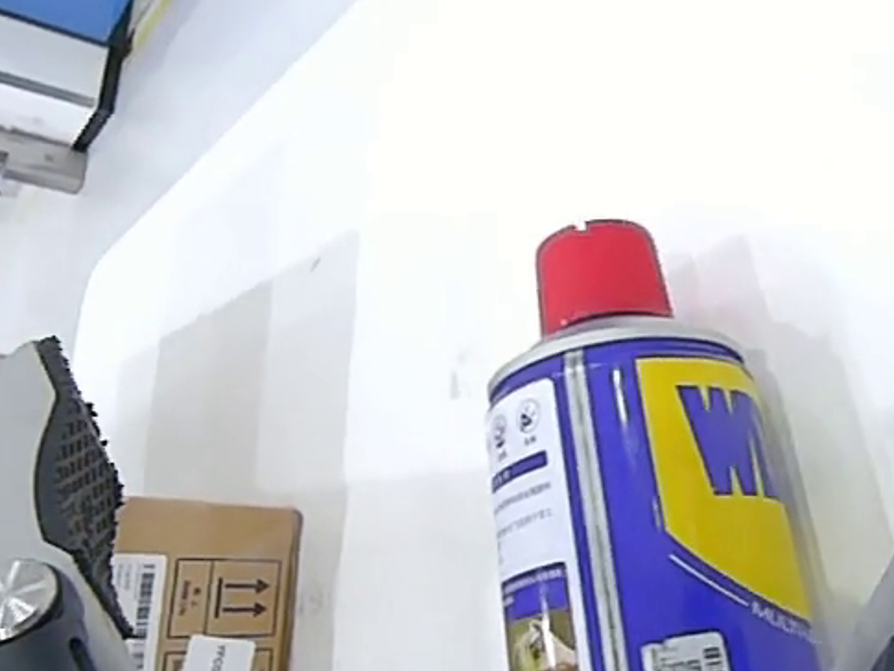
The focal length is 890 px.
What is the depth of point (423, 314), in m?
0.362
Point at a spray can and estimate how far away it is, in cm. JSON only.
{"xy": [644, 515], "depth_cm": 17.2}
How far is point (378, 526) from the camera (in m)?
0.359
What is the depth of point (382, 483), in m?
0.362
